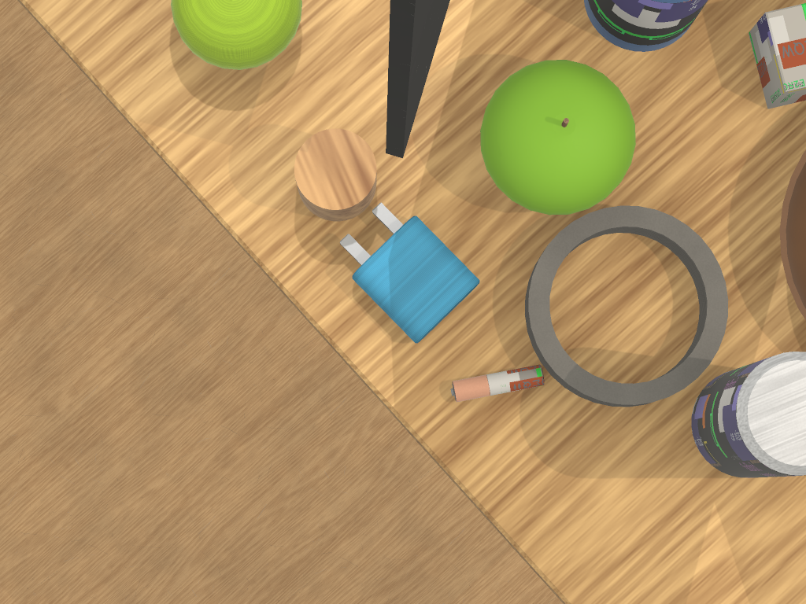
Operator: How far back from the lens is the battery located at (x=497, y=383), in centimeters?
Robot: 99.6 cm.
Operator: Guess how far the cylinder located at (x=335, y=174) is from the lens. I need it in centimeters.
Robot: 97.4 cm.
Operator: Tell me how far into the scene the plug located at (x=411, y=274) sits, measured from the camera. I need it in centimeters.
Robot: 98.8 cm.
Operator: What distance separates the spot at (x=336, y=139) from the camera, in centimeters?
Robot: 97.5 cm.
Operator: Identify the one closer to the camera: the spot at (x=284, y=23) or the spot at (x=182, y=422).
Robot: The spot at (x=284, y=23).
